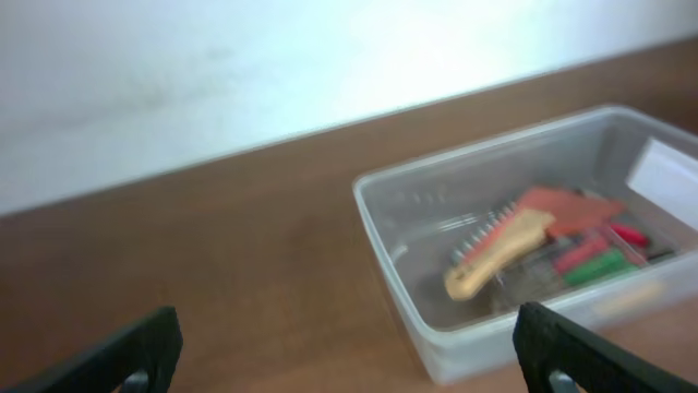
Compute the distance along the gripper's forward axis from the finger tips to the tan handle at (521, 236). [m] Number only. 0.224
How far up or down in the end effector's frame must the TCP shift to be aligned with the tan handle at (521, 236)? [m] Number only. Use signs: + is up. -0.114
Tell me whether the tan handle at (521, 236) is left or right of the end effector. right
